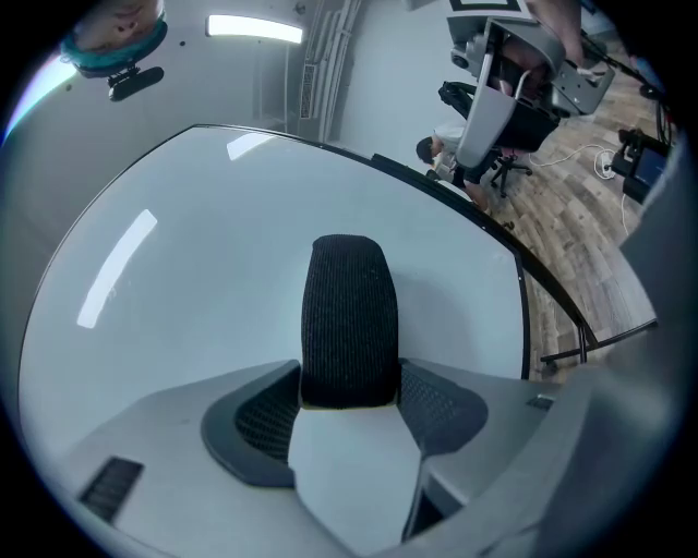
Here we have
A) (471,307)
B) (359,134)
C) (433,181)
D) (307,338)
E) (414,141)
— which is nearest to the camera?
(307,338)

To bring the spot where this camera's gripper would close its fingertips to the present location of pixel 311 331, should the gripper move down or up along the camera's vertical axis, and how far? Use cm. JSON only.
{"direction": "up", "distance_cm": 1.9}

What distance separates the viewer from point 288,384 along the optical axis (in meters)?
0.083

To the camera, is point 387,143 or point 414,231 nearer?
point 414,231

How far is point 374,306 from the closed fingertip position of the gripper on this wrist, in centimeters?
3.5

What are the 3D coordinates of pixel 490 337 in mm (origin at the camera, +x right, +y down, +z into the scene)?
(155, 65, 141)

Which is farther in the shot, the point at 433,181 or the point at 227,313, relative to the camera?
the point at 433,181

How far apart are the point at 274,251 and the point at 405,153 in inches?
128.66

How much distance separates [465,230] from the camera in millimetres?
212

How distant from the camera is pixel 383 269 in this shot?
0.408 feet

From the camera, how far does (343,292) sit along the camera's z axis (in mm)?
111

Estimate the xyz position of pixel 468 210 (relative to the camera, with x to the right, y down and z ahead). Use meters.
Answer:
(0.205, -0.114, 0.233)

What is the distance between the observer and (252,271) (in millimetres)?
124

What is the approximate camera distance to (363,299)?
11.1 cm

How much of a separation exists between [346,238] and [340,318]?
6.6 cm

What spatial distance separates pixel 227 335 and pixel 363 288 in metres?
0.104

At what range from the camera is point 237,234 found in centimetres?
13.6

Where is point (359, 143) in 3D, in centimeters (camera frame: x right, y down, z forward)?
(21.0, -252.5, 257.3)

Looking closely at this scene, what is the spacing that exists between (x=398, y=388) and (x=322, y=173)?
0.251m

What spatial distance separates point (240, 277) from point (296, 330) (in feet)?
0.208

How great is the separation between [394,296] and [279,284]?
88mm

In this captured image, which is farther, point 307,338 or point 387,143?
point 387,143

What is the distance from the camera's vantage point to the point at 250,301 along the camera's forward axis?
0.113 meters

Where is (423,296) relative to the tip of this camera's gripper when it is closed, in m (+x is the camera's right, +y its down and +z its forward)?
(0.063, -0.035, 0.035)

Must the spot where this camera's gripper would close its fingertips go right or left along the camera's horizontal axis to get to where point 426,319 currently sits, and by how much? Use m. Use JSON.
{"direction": "right", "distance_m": 0.062}

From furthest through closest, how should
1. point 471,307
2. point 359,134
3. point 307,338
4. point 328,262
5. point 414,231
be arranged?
point 359,134
point 414,231
point 471,307
point 328,262
point 307,338

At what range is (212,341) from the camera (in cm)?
9.4
